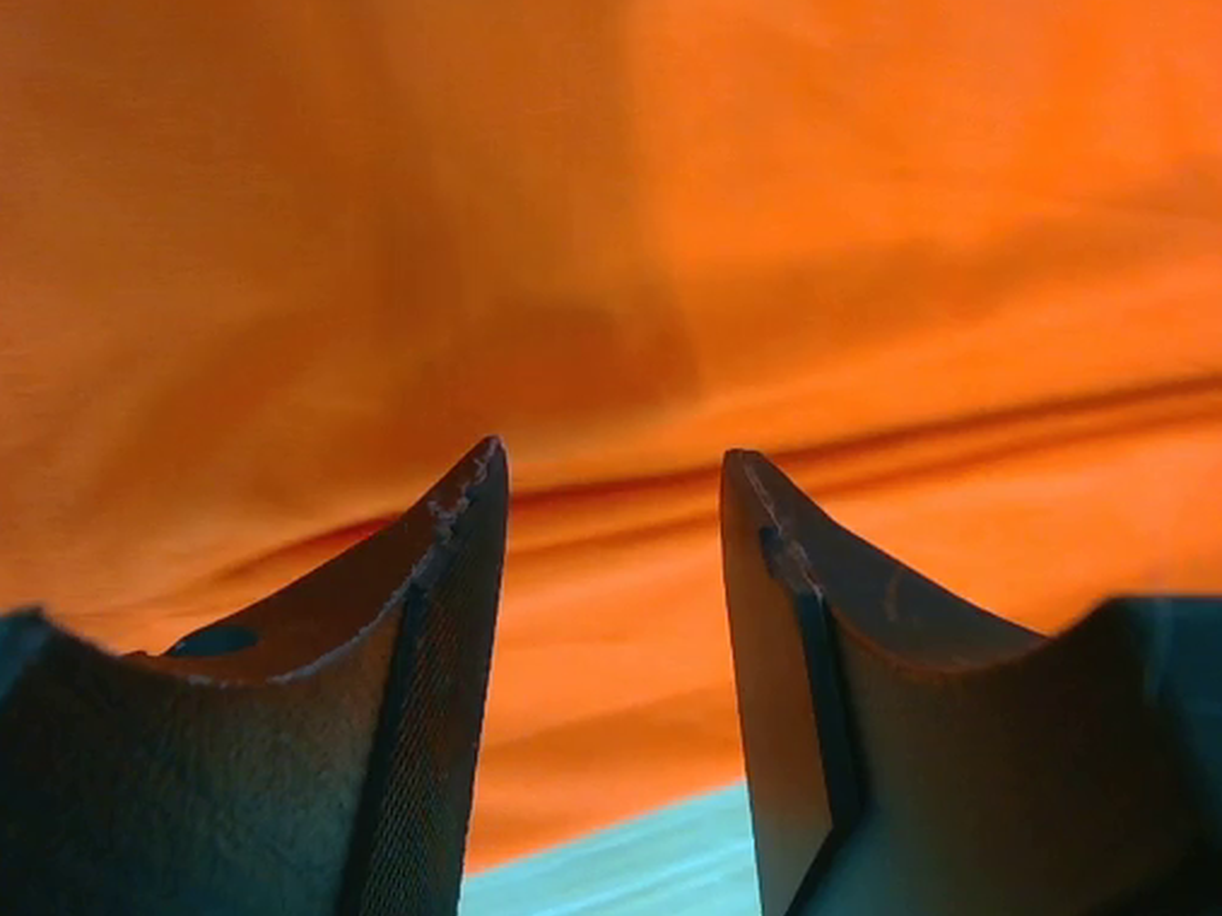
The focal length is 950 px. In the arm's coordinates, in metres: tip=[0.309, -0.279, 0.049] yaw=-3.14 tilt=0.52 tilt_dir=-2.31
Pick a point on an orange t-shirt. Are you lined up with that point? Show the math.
Orange t-shirt: at (924, 131)
Spot straight below the gripper: (566, 386)
Offset right in the image ~ 0.065 m
Offset up in the image ~ 0.042 m
Image right, in the arm's axes = (cos(yaw), sin(yaw)) = (cos(-3.14), sin(-3.14)) = (-1.000, -0.002)
Image up, in the arm's axes = (-sin(yaw), cos(yaw)) = (0.002, -1.000)
Move = offset right * image right + offset up * image up = 0.065 * (-1.000, -0.002) + 0.042 * (0.002, -1.000) = (-0.065, -0.042) m
Goal = tip + move = (0.309, -0.279) + (-0.065, -0.042) = (0.244, -0.321) m
Length of the move = sqrt((-0.065)**2 + (-0.042)**2) = 0.077 m
Lined up (within 0.02 m)? 0.077 >= 0.02, so no
